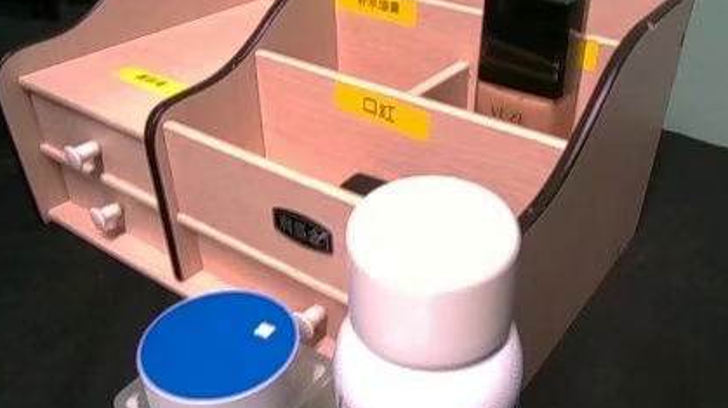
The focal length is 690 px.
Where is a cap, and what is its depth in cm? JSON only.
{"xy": [431, 240], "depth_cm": 13.6}
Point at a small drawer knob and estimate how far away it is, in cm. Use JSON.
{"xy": [84, 157], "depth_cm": 32.1}
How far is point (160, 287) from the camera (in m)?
0.334
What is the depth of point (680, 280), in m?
0.352
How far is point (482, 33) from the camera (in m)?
0.280
